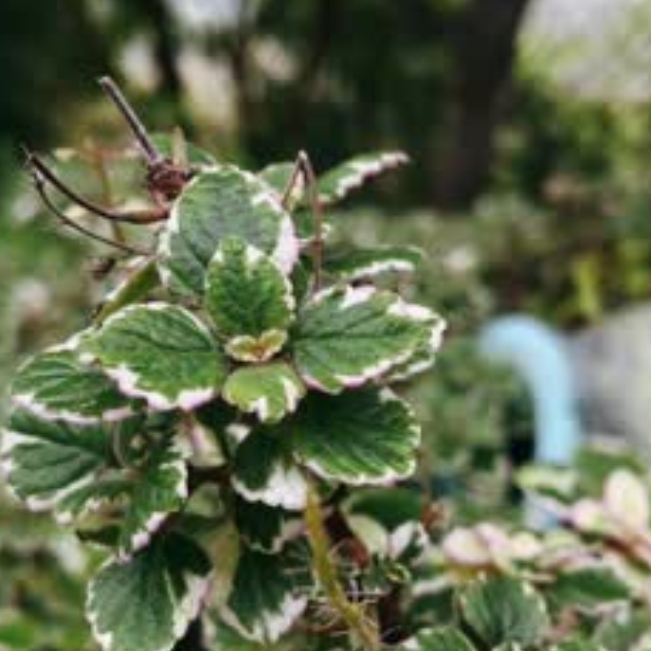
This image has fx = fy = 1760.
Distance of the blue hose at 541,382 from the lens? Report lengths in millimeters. Approximately 1461 millimeters.
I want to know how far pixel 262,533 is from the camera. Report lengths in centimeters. Approximately 76.7 centimeters.
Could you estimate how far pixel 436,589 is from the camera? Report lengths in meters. Approximately 0.854 meters.
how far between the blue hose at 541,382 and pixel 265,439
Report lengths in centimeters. Approximately 74.7 centimeters.
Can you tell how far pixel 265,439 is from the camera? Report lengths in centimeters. Approximately 74.6 centimeters.
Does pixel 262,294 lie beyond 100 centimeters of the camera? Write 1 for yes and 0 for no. 0
